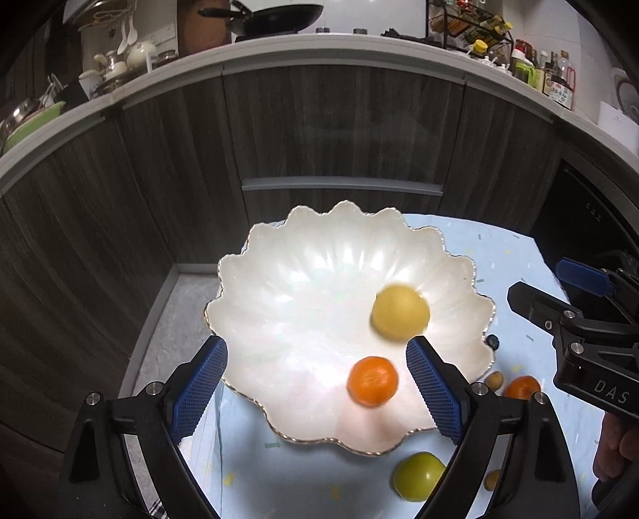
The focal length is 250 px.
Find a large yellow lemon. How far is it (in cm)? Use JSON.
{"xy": [400, 316], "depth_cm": 23.3}
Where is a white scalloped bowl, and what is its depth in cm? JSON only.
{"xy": [291, 309], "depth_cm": 28.1}
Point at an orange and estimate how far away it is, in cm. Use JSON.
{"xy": [374, 381], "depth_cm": 19.1}
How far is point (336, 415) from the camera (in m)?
0.190
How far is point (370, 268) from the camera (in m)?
0.320
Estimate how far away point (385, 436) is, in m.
0.149
